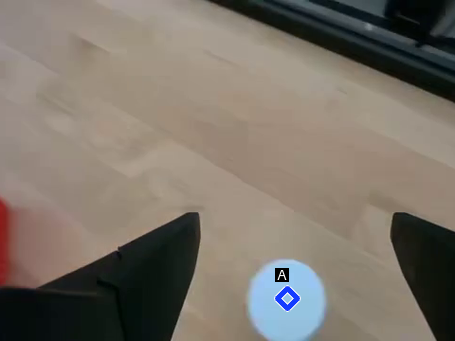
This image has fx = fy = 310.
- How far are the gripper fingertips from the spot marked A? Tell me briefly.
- About 115mm from the spot marked A.
